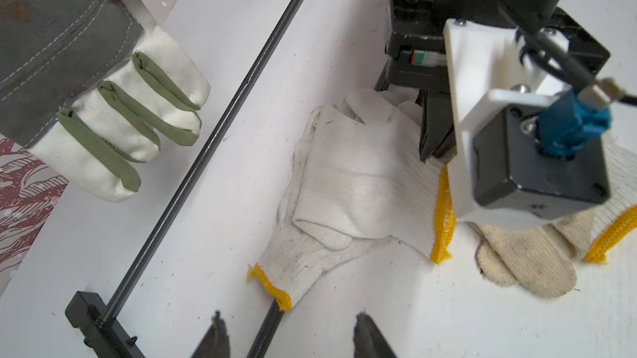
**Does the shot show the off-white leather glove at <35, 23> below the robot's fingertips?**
No.

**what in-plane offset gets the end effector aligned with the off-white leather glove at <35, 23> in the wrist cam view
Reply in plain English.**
Jog 0.164 meters to the left and 0.065 meters up.

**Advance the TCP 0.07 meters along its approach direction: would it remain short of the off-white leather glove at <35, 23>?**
Yes

